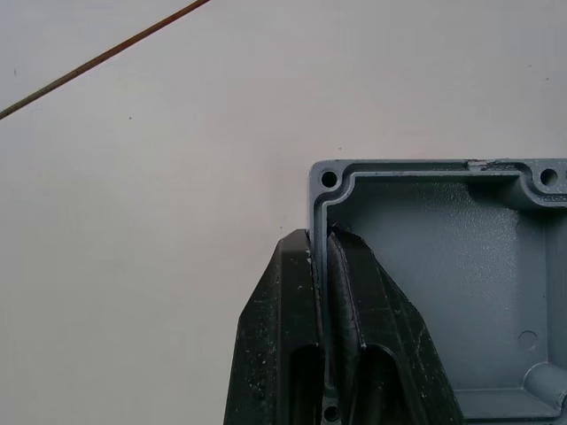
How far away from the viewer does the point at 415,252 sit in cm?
9.8

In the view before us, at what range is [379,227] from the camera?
98 millimetres

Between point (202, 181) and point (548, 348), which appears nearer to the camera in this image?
point (548, 348)

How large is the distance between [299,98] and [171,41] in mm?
54

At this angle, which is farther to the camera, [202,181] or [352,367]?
[202,181]

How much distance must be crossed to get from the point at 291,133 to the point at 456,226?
2.45 inches

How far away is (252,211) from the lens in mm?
122

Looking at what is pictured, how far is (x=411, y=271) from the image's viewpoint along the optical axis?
3.85 inches

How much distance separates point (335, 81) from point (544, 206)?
0.077 meters

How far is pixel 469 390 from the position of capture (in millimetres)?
97

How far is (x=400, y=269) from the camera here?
98mm

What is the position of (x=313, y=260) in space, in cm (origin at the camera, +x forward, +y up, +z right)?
(7.6, -1.1, 0.6)

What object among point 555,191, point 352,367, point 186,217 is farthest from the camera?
point 186,217

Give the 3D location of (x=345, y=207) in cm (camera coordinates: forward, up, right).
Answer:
(9.9, 0.1, 1.7)

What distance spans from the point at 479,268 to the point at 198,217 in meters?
0.090

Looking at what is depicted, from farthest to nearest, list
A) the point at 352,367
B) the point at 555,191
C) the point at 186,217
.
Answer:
the point at 186,217, the point at 555,191, the point at 352,367

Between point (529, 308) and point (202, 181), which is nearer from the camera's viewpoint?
point (529, 308)

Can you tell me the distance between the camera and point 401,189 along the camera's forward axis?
0.098 metres

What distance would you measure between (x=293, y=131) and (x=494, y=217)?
69mm

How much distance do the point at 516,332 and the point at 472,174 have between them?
47 millimetres

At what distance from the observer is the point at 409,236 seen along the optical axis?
98 millimetres

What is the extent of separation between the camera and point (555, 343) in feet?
0.312

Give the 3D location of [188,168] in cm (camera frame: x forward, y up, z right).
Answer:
(12.5, 1.5, -3.5)
